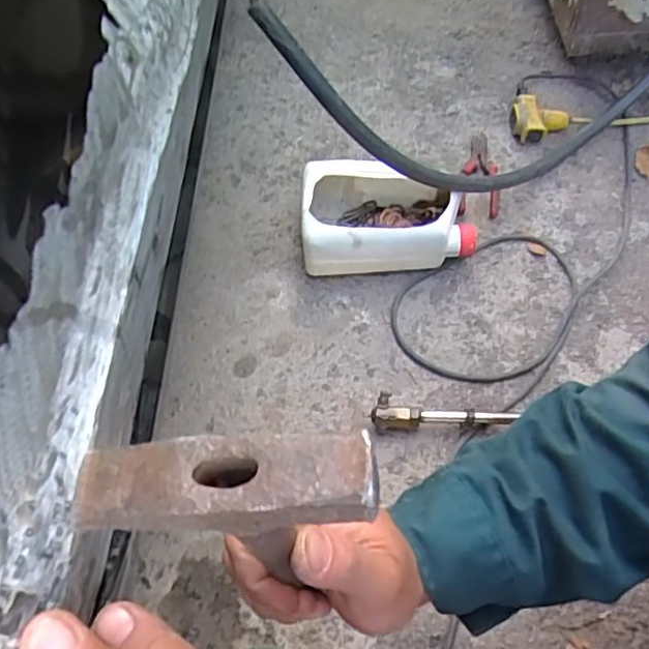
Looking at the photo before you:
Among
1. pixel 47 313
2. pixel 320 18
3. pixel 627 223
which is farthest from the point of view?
pixel 320 18

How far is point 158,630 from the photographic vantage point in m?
0.232

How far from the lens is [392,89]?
1.039 m

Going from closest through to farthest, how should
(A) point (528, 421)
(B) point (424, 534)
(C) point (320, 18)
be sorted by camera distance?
1. (B) point (424, 534)
2. (A) point (528, 421)
3. (C) point (320, 18)

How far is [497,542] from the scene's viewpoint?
0.331 m

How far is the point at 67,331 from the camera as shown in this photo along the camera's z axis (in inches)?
9.88

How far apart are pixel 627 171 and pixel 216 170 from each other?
65.4 cm

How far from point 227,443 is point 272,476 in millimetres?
19

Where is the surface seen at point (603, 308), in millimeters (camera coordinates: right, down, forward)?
(371, -21, 770)

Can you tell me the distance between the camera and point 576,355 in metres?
0.739

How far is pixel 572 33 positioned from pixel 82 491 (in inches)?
39.35

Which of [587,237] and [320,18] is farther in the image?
[320,18]

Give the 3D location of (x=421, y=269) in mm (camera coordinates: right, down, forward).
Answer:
(136, -77, 821)

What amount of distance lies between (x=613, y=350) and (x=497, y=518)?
49.1cm

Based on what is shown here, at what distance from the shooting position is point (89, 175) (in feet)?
0.898

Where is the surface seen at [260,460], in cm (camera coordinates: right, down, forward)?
(-1.9, 4.1, 18.9)

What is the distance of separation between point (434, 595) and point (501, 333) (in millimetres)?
481

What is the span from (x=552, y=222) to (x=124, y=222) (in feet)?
2.317

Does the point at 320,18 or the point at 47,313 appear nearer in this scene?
the point at 47,313

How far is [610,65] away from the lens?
1.011 meters

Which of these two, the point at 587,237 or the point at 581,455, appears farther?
the point at 587,237

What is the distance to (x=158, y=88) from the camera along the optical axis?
0.355 meters

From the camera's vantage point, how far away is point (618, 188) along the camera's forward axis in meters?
0.882
